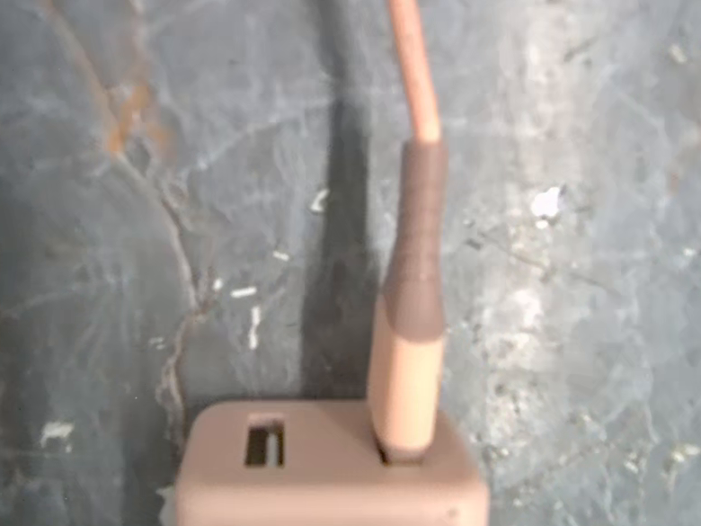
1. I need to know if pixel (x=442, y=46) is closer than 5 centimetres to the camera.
Nope
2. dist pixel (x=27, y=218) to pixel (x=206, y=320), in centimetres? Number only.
2.9
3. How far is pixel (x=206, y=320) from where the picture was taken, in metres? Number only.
0.093
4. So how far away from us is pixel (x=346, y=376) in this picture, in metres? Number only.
0.098
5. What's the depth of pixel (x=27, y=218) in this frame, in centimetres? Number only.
8.6
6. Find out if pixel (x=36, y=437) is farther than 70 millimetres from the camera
Yep
